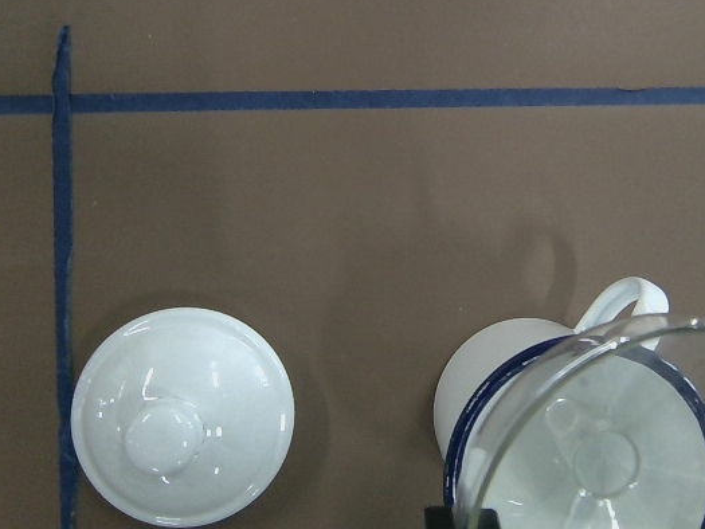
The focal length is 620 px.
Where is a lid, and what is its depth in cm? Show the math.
Pixel: (181, 415)
Endpoints: (71, 416), (293, 416)
Apparent size = 293 − 71 = 222 px
Real size ≈ 10.5 cm
Distance = focal length × real size / apparent size = 620 × 10.5 / 222 = 29.3 cm
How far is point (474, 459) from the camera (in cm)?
21.5
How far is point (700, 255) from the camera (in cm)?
34.3
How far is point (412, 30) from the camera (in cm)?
33.5
